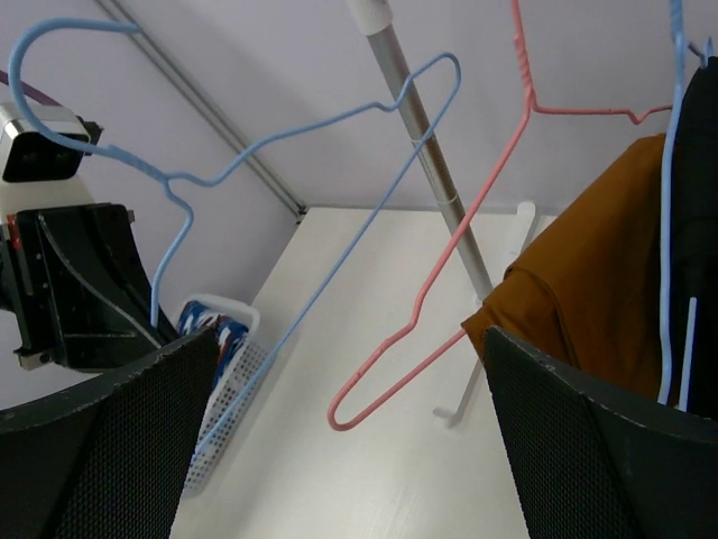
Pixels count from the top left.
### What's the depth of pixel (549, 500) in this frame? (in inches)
Around 4.0 in.

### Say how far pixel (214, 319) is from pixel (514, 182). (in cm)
Approximately 55.4 cm.

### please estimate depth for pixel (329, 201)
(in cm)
Pixel (329, 201) sits about 100.0 cm away.

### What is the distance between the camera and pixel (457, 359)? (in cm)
60.6 cm.

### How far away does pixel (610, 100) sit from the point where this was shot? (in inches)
I'd estimate 19.7 in.

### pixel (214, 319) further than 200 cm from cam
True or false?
false

